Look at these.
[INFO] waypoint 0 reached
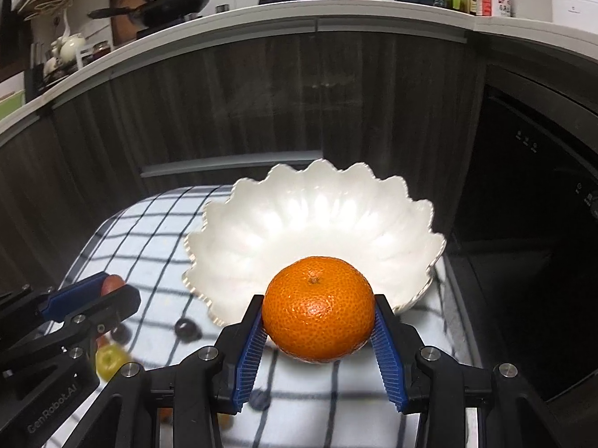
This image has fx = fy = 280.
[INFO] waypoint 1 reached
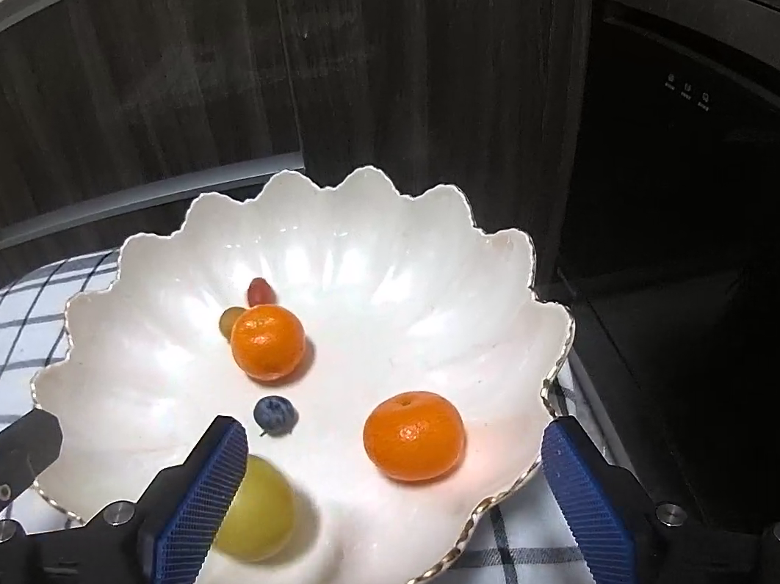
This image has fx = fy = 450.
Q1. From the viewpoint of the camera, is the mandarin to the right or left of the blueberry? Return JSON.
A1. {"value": "right"}

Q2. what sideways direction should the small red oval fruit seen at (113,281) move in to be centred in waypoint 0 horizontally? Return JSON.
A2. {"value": "right"}

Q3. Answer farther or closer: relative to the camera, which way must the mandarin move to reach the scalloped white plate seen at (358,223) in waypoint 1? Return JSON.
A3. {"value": "farther"}

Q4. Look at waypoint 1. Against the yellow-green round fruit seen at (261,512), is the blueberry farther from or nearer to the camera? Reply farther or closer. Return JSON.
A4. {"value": "farther"}

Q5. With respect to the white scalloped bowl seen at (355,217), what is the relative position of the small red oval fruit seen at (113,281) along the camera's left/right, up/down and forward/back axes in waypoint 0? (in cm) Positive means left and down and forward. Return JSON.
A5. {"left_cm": 18.5, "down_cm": 5.0, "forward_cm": -24.7}

